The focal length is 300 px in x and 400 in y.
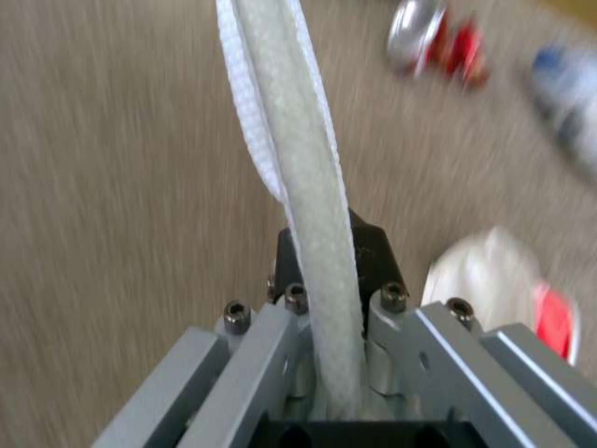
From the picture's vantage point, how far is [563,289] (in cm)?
31.2

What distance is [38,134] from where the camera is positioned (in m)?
0.19

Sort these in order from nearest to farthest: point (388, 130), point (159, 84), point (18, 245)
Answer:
point (18, 245), point (159, 84), point (388, 130)

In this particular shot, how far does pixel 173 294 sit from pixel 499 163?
13.57 inches

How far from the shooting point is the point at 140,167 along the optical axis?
20.4 cm

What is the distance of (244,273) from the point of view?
0.21 metres

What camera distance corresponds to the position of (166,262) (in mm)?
194

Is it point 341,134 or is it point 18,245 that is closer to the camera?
point 18,245

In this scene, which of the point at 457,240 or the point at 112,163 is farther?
the point at 457,240

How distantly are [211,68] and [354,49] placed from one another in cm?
14.6

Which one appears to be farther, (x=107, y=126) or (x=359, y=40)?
(x=359, y=40)

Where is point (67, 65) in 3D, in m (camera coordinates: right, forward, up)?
(-0.159, 0.205, 0.081)

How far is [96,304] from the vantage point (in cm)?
17.6

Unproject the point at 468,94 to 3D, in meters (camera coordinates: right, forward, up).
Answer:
(0.196, 0.351, 0.113)

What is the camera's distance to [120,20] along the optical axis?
228 millimetres

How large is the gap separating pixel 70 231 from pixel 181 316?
0.08 metres

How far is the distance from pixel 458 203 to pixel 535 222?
0.354 feet

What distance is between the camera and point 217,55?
24.8 cm

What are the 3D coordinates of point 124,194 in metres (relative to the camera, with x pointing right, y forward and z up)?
(-0.114, 0.196, 0.015)

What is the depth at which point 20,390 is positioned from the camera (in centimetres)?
15.6

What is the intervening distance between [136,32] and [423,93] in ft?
0.90

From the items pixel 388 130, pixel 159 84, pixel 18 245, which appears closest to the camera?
pixel 18 245

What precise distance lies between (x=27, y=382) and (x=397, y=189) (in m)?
0.27
